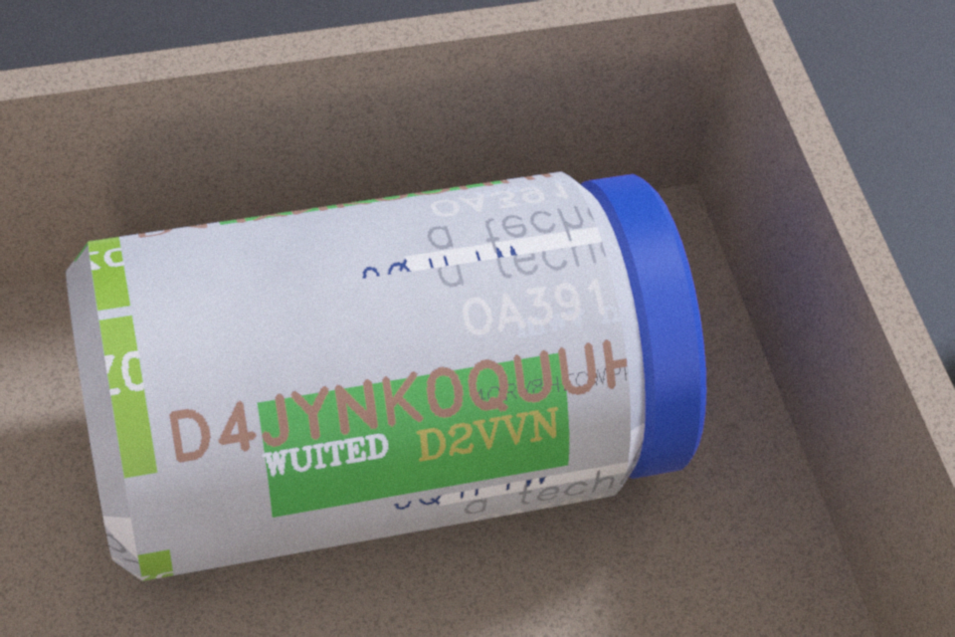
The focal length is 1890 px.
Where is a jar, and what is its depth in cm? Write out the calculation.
Location: (383, 367)
Endpoints: (85, 416), (699, 313)
Apparent size = sqrt((699 - 85)^2 + (416 - 313)^2) = 623 px
Actual size ≈ 14.0 cm
Depth = focal length * actual size / apparent size = 1890 * 14.0 / 623 = 42.5 cm
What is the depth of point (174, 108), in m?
0.477
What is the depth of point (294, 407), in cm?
41.4
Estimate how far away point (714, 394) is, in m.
0.508
